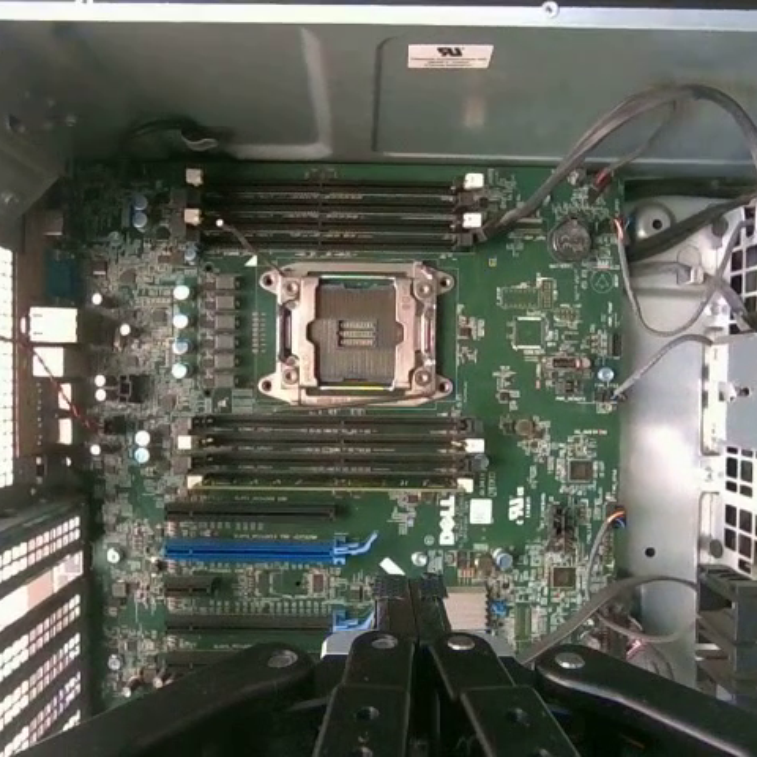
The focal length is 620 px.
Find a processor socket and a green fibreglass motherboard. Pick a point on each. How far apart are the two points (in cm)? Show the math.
Processor socket: pixel (355, 322), depth ≈ 33.4 cm
Green fibreglass motherboard: pixel (347, 393), depth ≈ 33.5 cm
Offset across the image ≈ 3.8 cm
Depth offset = 33.5 - 33.4 = 0.1 cm
Distance = sqrt(offset across the image^2 + depth offset^2) = sqrt(3.8^2 + 0.1^2) = 3.8 cm
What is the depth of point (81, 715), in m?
0.326
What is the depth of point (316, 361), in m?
0.333
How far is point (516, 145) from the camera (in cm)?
31.4
